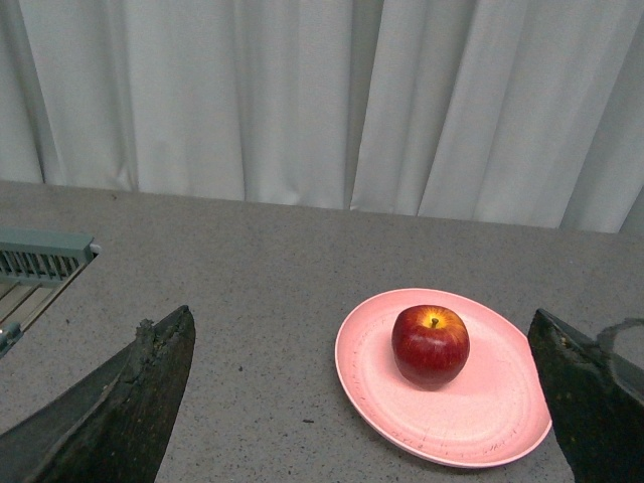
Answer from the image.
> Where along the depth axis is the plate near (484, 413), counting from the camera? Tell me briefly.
That's 40.0 centimetres.
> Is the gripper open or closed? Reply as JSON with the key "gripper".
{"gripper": "open"}
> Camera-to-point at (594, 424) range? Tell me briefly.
Close to 7.8 centimetres.
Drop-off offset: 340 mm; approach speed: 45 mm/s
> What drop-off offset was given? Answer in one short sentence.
The drop-off offset given is 340 mm.
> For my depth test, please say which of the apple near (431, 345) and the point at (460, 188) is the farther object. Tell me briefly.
The point at (460, 188).
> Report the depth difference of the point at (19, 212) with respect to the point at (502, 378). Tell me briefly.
Around 24.5 centimetres deeper.
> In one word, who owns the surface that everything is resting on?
Unknown
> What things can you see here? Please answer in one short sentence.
I can see a dark red apple on a pink plate, a slatted grey fixture, a pale curtain, a grey speckled surface and two dark gripper fingers.
